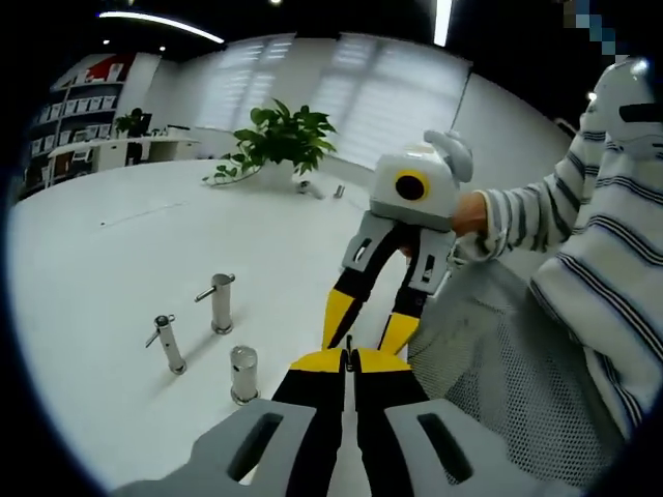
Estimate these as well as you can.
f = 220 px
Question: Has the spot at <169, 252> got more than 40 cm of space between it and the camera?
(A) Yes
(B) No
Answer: (B) No

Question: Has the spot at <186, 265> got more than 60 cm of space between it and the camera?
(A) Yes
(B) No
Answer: (B) No

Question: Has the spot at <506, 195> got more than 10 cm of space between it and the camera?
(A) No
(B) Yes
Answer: (B) Yes

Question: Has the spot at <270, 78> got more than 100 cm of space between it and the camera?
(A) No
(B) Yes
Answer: (B) Yes

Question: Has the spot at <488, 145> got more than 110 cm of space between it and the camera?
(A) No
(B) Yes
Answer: (B) Yes

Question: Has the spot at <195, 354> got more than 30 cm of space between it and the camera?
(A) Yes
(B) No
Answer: (B) No

